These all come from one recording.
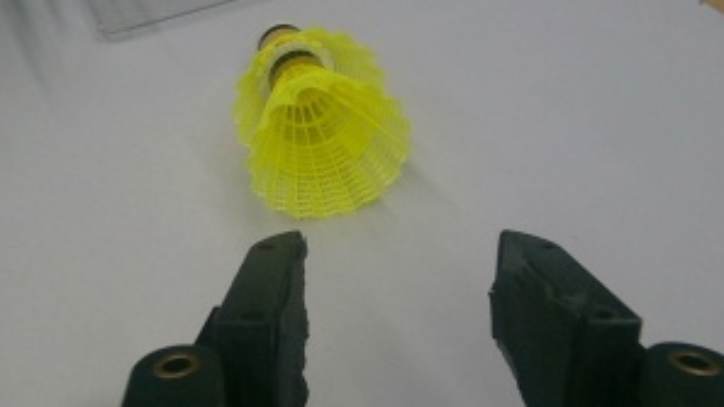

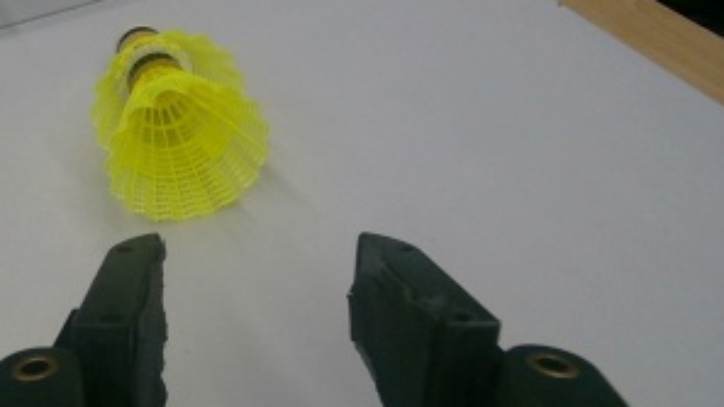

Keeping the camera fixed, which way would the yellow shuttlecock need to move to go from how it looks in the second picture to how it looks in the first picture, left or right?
right
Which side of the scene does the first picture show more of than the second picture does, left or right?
left
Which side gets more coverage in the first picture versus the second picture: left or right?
left
